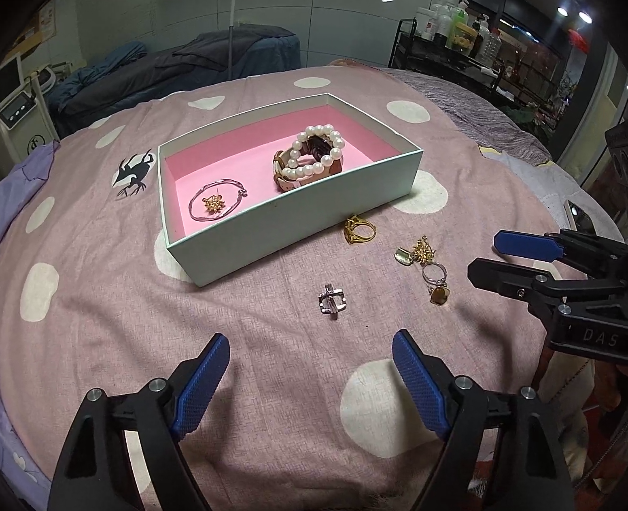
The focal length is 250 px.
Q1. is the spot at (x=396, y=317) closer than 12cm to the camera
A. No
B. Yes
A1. A

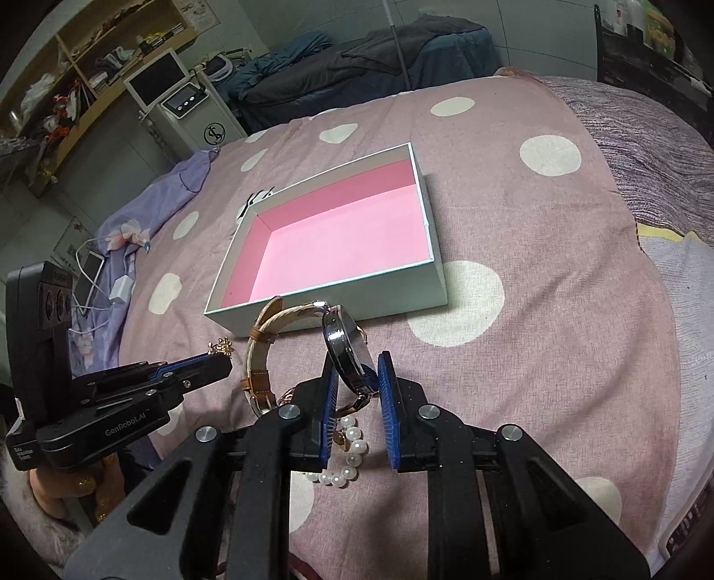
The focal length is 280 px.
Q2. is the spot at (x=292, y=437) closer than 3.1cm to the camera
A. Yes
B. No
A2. B

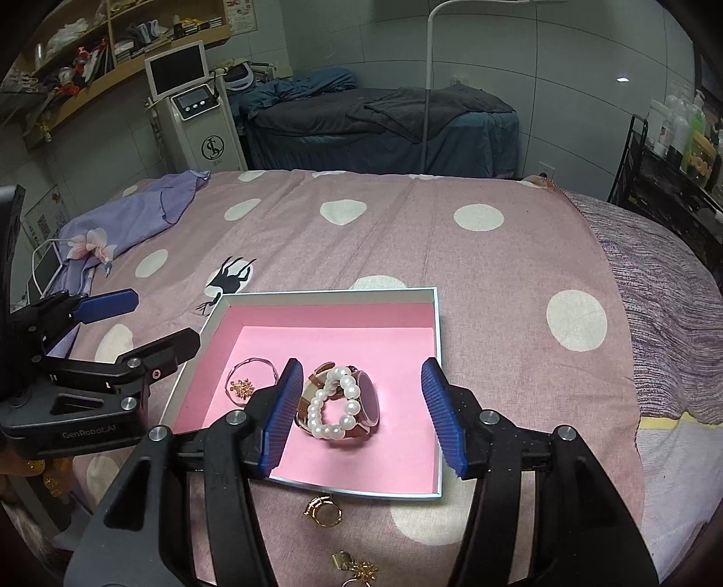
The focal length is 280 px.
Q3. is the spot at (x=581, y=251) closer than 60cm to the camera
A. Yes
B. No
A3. A

